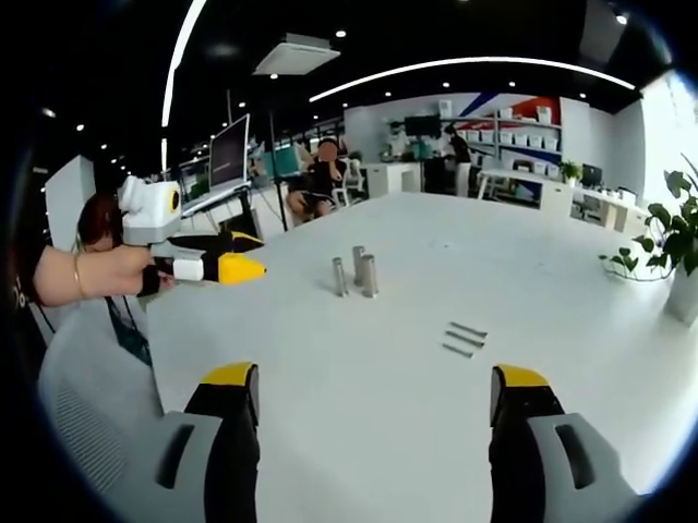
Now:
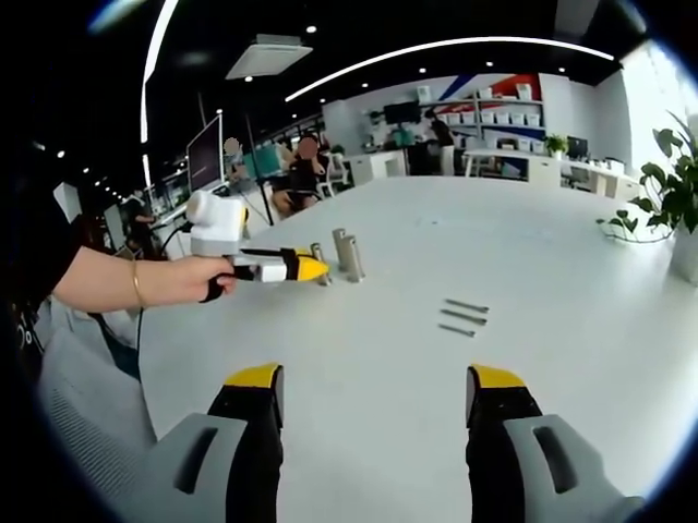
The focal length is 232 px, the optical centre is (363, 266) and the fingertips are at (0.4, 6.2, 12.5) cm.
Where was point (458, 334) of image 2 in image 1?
[458, 355]
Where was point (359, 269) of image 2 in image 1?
[374, 285]
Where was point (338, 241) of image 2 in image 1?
[357, 257]
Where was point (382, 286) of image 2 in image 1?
[394, 302]
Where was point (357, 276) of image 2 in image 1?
[371, 291]
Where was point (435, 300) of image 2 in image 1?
[441, 322]
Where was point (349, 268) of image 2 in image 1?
[364, 283]
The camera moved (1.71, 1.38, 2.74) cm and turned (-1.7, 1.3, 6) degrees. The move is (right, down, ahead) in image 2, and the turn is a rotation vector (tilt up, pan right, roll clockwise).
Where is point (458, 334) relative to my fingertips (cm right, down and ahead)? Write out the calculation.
Match in image 1: (458, 355)
Lens distortion: too large to triangulate
Depth by eye ≈ 21.1 cm
Right of the camera ≈ 9.5 cm
Down from the camera ≈ 6.9 cm
Offset = (right, down, depth) - fingertips = (9.5, 6.9, 21.1) - (0.4, 6.2, 12.5) = (9.1, 0.7, 8.6) cm
Between the fingers? no
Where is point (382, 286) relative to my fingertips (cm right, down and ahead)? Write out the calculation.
Match in image 1: (394, 302)
Lens distortion: small
Without the rotation = (394, 302) rotated by (1.7, -1.3, -6) degrees = (392, 292)
Parallax in x = 392 - 382 = 10 px
Pixels from centre = 392 - 363 = 29 px
Depth = (focal length * move right - pixels from centre * move ahead) / parallax = (232 * 1.71 - 29 * 2.74) / 10 = (396.72 - 79.46) / 10 = 317.26 / 10 = 31.7 cm
Right of the camera = (x - centre x) * depth / focal length = (382 - 363) * 31.7 / 232 = 2.6 cm
Down from the camera = (y - centre y) * depth / focal length = (286 - 266) * 31.7 / 232 = 2.7 cm
Offset = (right, down, depth) - fingertips = (2.6, 2.7, 31.7) - (0.4, 6.2, 12.5) = (2.2, -3.5, 19.2) cm
Between the fingers? no
